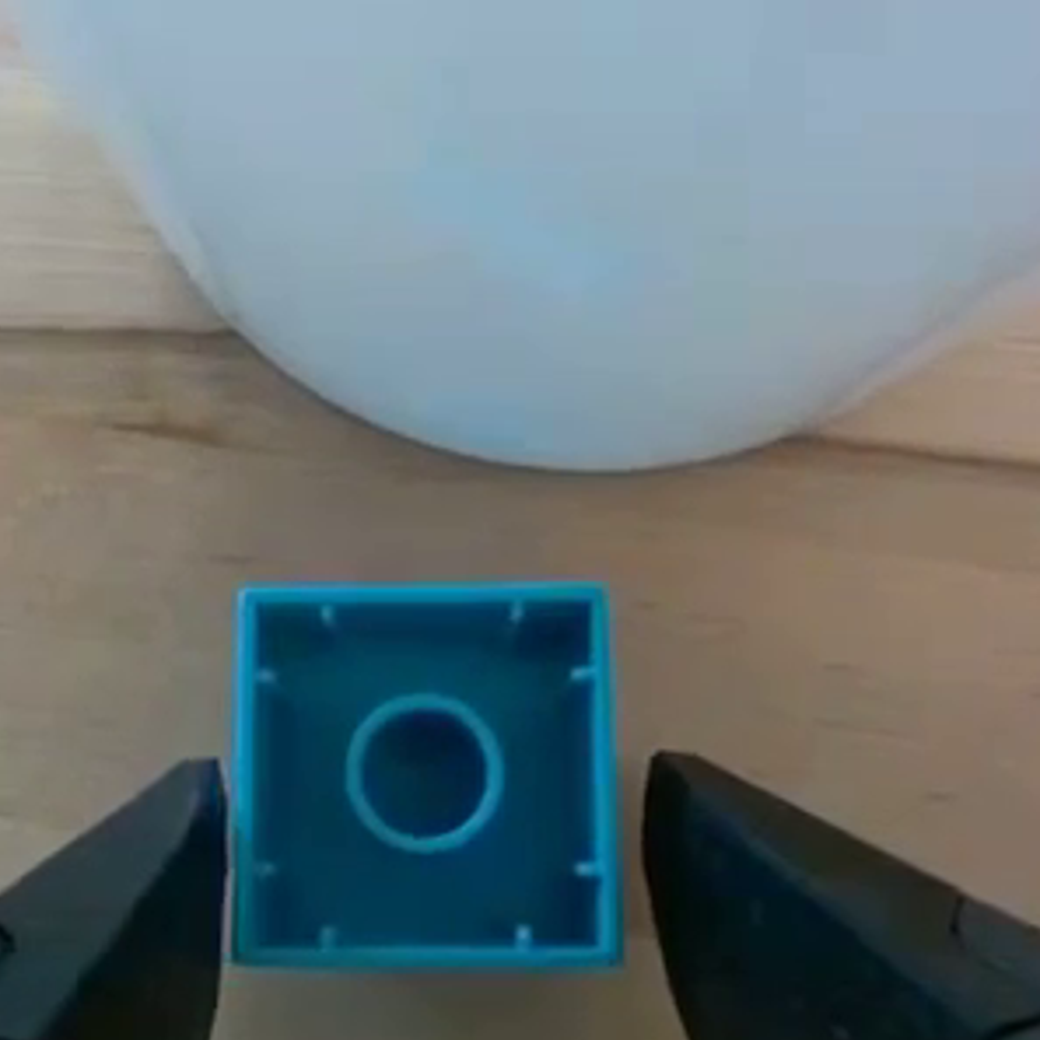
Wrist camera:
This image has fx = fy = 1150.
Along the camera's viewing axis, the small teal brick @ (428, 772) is 9.7 cm out.
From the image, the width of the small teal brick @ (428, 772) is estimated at 3.1 cm.
